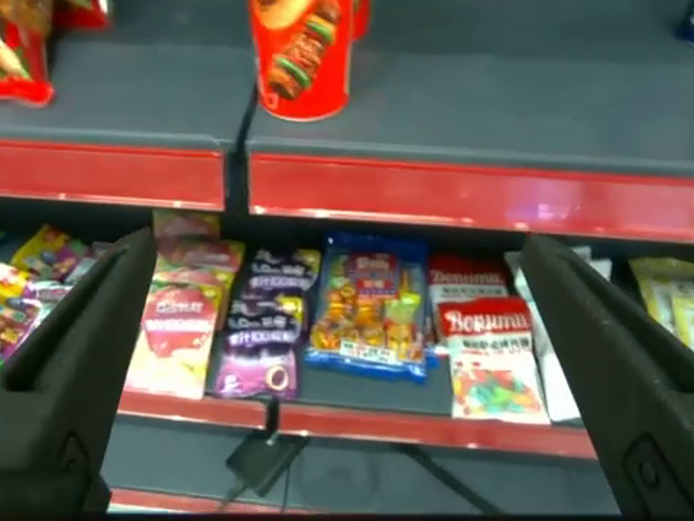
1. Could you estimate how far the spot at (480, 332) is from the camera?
0.664 metres from the camera.
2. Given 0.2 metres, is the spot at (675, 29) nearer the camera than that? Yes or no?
No
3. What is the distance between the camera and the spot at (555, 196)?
Around 0.315 metres.
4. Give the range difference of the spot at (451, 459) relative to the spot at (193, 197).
Around 0.664 metres, I think.
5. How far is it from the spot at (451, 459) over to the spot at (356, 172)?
About 0.843 metres, straight-line.
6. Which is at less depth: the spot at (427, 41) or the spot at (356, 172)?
The spot at (356, 172) is nearer.
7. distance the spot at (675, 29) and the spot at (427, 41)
approx 0.223 metres
